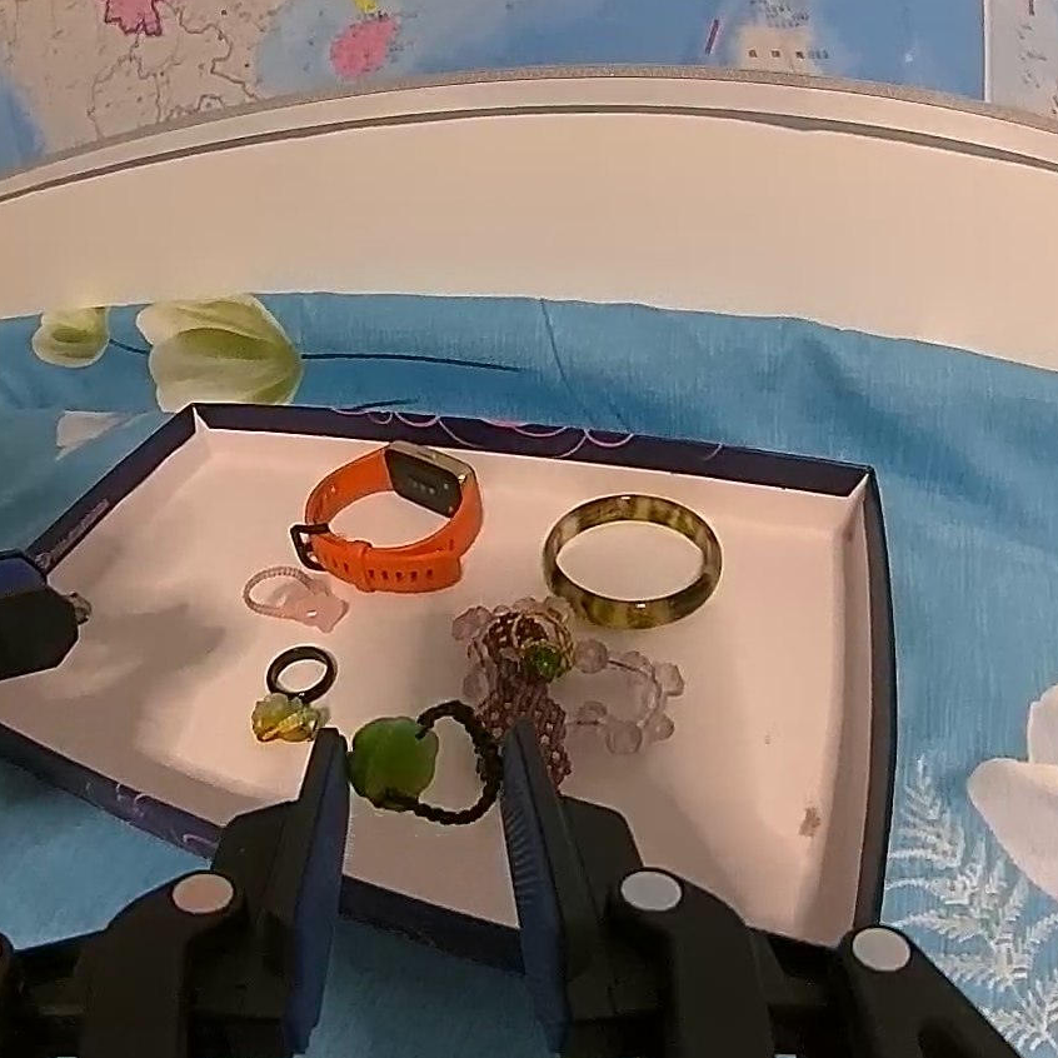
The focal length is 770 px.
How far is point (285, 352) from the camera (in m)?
0.413
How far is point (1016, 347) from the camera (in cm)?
25.6
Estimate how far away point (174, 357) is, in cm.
45.1
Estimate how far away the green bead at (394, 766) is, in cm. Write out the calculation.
True span ≈ 1.5 cm
Edges: (394, 718), (394, 808)
Apparent span = 808 - 718 = 90 px
Distance from the camera = focal length * true span / apparent span = 770 * 1.5 / 90 = 12.8 cm
